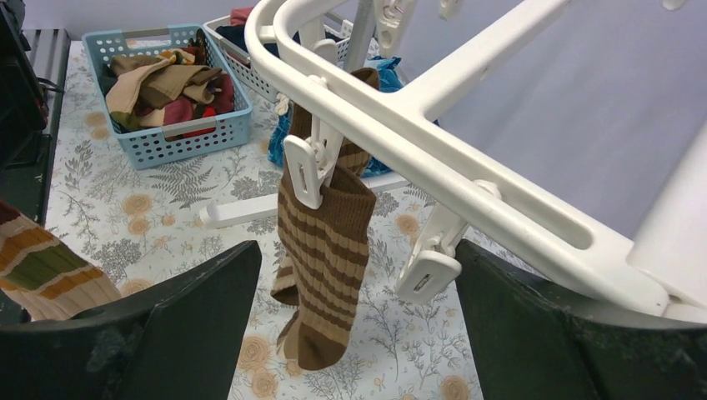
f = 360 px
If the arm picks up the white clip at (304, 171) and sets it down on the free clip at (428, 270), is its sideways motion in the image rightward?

Yes

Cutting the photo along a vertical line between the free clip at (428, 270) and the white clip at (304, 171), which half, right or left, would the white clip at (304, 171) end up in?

Left

